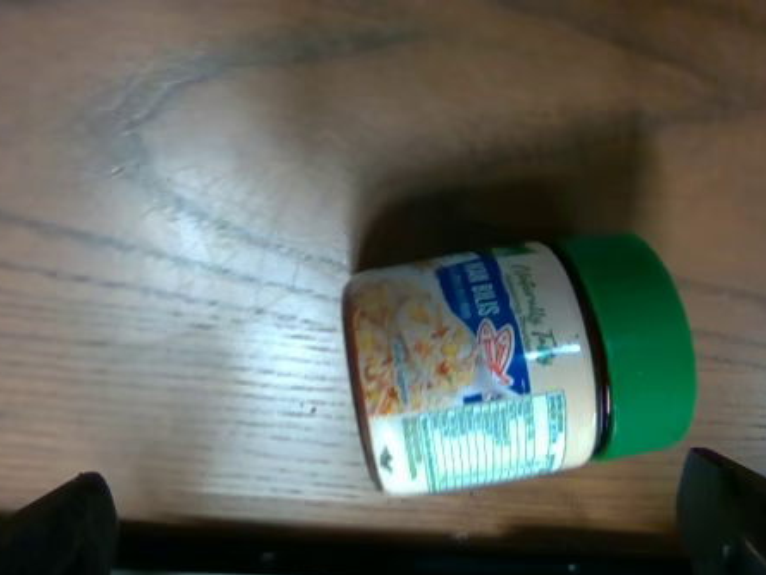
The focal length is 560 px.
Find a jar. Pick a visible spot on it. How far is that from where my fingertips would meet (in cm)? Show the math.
Where the fingertips would meet: pixel (381, 512), depth ~ 9.5 cm
Jar: pixel (518, 345), depth ~ 13.5 cm
Forward = object depth - fingertip depth = 13.5 - 9.5 = 4.0 cm
Right of the fingertips ~ 3.3 cm
Down from the fingertips ~ -2.6 cm
Distance = sqrt(forward**2 + right**2 + down**2) = sqrt(4.0**2 + 3.3**2 + (-2.6)**2) = 5.8 cm
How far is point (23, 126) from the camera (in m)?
0.159
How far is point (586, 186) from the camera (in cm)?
18.1
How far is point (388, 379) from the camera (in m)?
0.135
